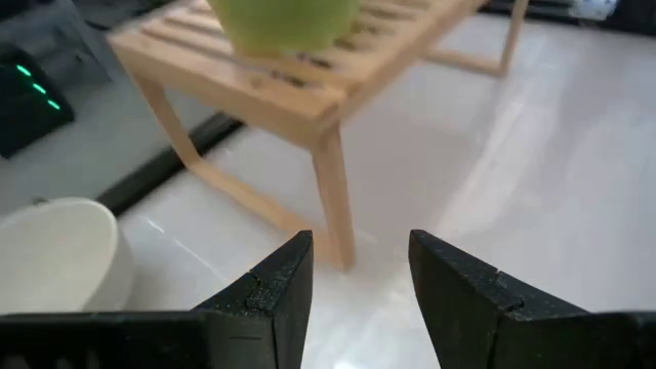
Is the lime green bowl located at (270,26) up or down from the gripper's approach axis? In the gripper's frame, pointing straight at the lime green bowl located at (270,26) requires the gripper to move up.
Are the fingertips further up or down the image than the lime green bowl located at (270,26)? The fingertips are further down in the image.
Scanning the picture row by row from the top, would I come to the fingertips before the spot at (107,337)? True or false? True.
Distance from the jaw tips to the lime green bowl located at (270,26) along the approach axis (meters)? The lime green bowl located at (270,26) is 0.135 m ahead.
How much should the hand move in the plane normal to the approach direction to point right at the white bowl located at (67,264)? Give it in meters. The in-plane displacement from the gripper axis to the white bowl located at (67,264) amounts to 0.261 m left and 0.120 m down.
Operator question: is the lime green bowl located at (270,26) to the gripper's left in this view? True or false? true
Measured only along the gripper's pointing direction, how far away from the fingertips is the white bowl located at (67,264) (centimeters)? About 17.0 cm along the axis.
